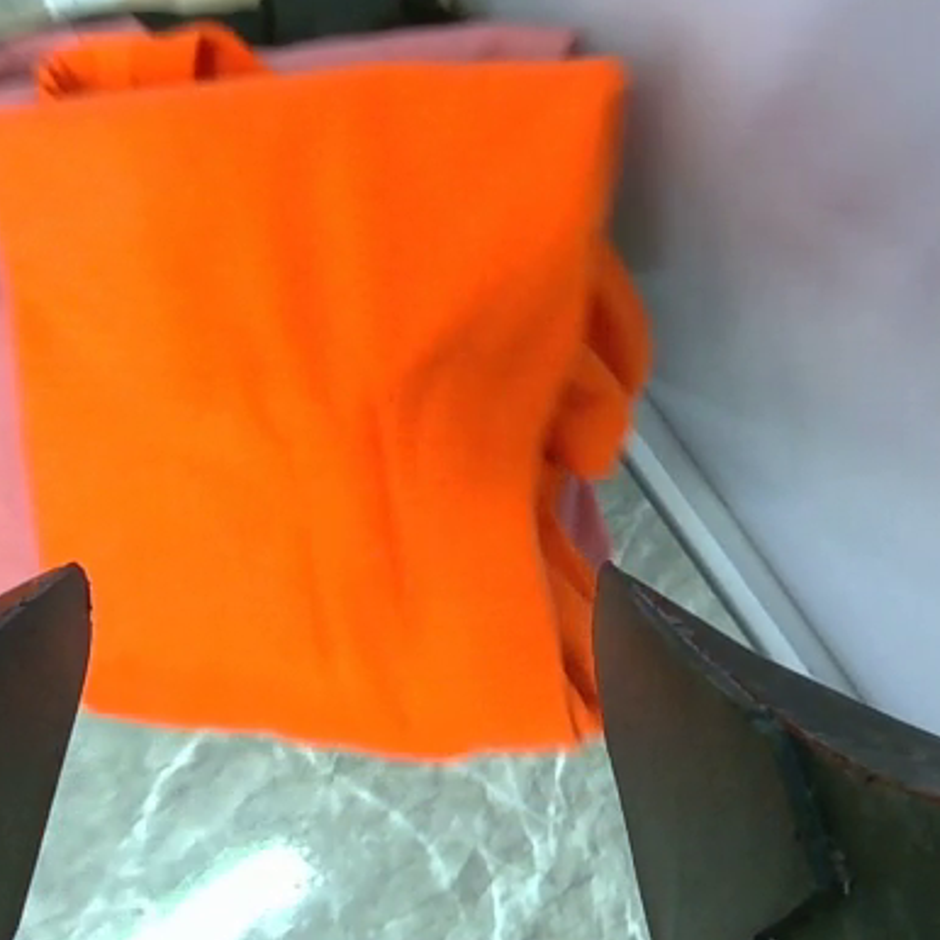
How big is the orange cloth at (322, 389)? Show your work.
True size ≈ 18.1 cm
Endpoints: (292, 77), (357, 749)
Apparent size = √((357 - 292)² + (749 - 77)²) = 675 px
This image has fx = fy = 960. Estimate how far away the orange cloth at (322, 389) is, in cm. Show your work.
Depth = focal length × true size / apparent size = 960 × 18.1 / 675 = 25.7 cm
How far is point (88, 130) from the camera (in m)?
0.253
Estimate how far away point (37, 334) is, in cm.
27.6
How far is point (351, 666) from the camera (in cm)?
26.5
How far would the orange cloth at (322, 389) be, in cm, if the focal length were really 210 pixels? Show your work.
Depth = focal length × true size / apparent size = 210 × 18.1 / 675 = 5.6 cm
